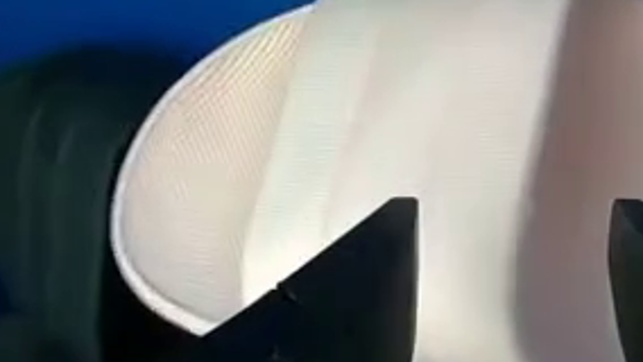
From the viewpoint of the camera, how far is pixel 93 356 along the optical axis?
10.14 inches

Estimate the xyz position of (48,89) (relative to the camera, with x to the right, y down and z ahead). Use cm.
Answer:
(-9.4, -3.3, 27.3)

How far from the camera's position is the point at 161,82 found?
10.08 inches

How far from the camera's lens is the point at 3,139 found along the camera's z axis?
291mm

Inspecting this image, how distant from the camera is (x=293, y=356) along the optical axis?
64 mm

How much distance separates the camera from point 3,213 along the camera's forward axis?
0.292 m

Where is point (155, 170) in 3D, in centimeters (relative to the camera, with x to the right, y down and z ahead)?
(-4.8, -0.4, 22.7)

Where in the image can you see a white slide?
(467, 145)

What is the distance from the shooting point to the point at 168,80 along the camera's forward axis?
10.16 inches

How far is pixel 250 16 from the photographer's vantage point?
26.3 cm

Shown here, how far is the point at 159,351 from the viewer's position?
26.9 cm
